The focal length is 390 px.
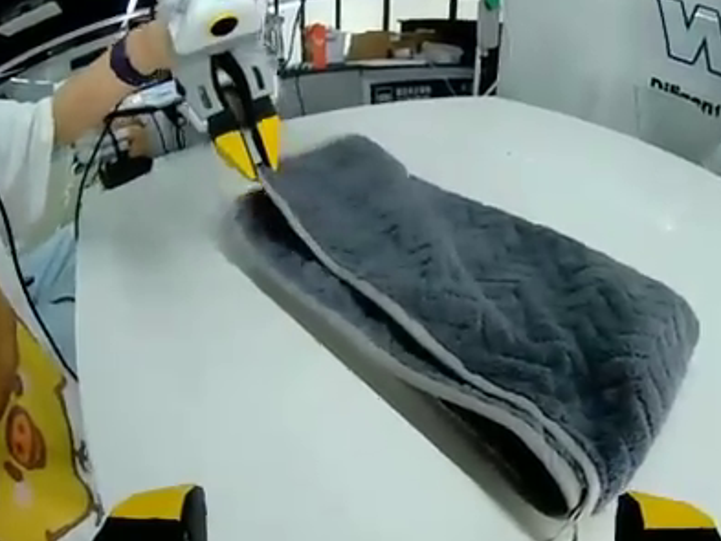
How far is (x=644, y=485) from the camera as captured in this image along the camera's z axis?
0.14 meters

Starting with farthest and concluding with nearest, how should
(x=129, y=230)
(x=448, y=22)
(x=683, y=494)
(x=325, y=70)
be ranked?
1. (x=448, y=22)
2. (x=325, y=70)
3. (x=129, y=230)
4. (x=683, y=494)

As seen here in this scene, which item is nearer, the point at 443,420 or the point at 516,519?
the point at 516,519

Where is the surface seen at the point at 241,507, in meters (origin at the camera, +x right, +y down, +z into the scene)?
(-0.061, 0.110, 0.155)

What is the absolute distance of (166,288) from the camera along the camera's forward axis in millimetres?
309

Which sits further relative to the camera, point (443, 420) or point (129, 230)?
point (129, 230)

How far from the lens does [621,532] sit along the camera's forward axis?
7.0cm

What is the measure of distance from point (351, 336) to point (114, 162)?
667 millimetres

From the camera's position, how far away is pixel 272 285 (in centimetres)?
30.2

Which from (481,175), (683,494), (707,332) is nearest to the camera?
(683,494)

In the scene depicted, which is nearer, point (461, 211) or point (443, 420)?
point (443, 420)

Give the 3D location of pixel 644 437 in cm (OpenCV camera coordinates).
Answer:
(12.5, 7.3, 12.6)

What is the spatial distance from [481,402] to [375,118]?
2.466 ft

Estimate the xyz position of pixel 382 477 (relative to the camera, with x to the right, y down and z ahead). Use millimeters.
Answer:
(8, 98, 165)

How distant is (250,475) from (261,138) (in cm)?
26.0

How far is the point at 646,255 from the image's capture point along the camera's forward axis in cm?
31.7

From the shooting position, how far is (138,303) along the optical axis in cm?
29.5

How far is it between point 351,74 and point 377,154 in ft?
6.43

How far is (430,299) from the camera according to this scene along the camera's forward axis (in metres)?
0.22

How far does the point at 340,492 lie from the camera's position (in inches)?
6.31

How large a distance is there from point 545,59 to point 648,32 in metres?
0.76

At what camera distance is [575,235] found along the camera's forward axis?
349 mm

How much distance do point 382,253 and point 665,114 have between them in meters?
2.57
